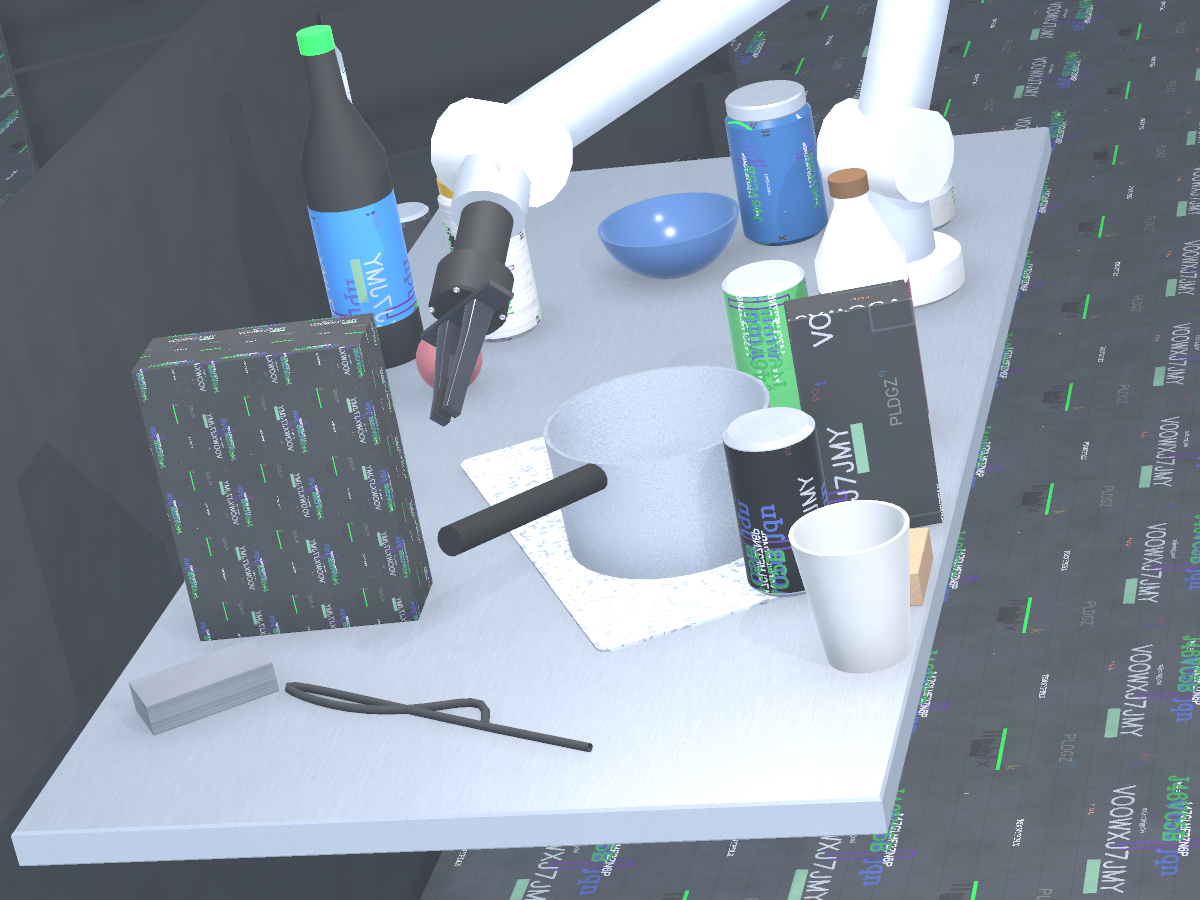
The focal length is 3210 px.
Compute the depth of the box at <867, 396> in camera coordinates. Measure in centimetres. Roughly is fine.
230 cm.
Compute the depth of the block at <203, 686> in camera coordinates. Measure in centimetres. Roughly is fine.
227 cm.
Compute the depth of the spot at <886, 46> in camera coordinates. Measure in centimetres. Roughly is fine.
269 cm.
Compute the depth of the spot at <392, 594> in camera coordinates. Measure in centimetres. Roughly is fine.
235 cm.
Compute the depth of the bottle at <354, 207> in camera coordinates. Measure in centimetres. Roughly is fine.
275 cm.
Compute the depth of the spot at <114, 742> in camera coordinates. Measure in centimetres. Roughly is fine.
227 cm.
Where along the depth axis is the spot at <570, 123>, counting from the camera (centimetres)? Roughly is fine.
259 cm.
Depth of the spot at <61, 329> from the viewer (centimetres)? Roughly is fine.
257 cm.
